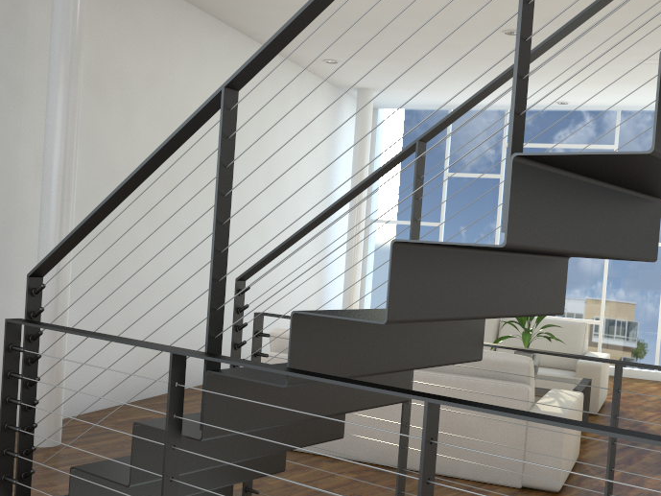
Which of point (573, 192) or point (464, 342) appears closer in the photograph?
point (573, 192)

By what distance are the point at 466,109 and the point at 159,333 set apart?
306 cm

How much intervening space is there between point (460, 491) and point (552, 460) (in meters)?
0.42

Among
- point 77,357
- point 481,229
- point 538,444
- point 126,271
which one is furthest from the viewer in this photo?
point 481,229

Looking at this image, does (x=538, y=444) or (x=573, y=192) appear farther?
(x=538, y=444)

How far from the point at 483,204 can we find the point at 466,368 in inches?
182

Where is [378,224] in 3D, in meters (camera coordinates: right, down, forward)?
(0.48, -0.23, 8.59)

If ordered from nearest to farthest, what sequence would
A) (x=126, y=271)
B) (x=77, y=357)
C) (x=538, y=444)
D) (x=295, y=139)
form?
(x=538, y=444) < (x=77, y=357) < (x=126, y=271) < (x=295, y=139)

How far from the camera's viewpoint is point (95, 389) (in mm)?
4576

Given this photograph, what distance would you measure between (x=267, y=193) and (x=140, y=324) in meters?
1.82

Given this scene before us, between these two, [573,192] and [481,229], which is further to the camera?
[481,229]

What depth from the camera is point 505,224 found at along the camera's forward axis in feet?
5.07

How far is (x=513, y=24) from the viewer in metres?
5.22

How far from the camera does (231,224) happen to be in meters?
5.93

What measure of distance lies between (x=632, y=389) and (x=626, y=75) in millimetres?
2509

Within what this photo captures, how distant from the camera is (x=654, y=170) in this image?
1.62 meters

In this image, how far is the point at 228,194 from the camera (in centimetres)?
202

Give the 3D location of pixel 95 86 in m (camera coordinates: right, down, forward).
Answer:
(-1.22, -0.83, 4.43)

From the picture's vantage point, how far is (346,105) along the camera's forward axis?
788cm

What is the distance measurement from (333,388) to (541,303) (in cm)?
62

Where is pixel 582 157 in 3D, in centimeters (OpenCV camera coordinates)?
(44, -16, 151)

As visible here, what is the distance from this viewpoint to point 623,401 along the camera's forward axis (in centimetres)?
624

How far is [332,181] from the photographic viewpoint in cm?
767
